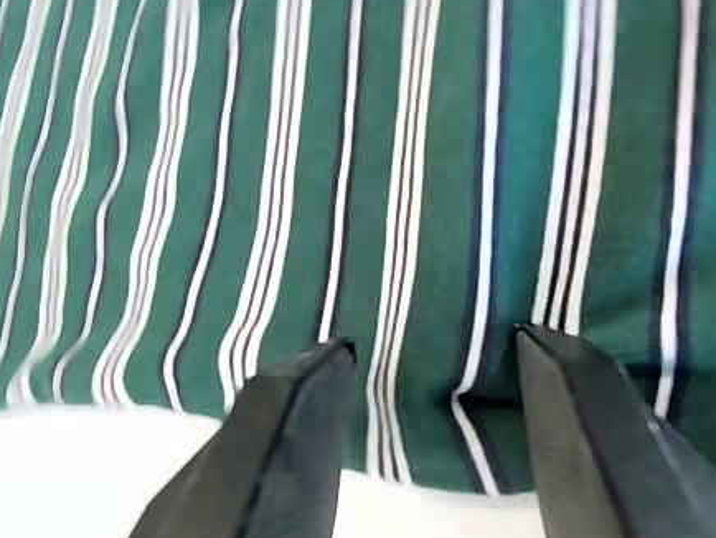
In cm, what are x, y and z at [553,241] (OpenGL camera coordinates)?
(3.7, 0.5, -9.4)

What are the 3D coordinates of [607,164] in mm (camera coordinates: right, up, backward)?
(46, 19, -91)

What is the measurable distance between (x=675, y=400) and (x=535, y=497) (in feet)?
0.10

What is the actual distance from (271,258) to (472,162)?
2.28 inches

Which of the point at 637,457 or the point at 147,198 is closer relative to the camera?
the point at 637,457

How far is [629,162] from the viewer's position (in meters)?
0.09

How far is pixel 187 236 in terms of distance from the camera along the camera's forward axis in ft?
0.49

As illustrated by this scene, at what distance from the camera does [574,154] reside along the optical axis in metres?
0.10

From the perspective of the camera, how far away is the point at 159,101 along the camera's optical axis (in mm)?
171

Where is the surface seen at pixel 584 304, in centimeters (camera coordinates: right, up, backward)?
(4.1, -0.6, -8.8)

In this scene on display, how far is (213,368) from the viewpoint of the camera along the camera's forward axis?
0.13m

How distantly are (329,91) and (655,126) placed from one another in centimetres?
7.9

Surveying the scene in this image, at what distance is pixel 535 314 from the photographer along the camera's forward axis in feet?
0.30

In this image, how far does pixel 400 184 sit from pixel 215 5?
0.307 feet

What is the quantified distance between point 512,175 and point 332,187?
4.7 centimetres

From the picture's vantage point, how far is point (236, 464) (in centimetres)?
6.0

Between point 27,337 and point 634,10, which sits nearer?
point 634,10

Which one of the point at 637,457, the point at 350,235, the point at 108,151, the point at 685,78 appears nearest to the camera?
the point at 637,457

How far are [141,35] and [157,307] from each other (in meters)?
0.10

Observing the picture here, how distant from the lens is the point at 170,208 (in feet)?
0.52

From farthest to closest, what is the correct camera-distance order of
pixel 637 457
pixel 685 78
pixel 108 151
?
pixel 108 151 → pixel 685 78 → pixel 637 457

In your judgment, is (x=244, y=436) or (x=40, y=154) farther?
(x=40, y=154)

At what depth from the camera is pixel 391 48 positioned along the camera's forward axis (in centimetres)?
12.5
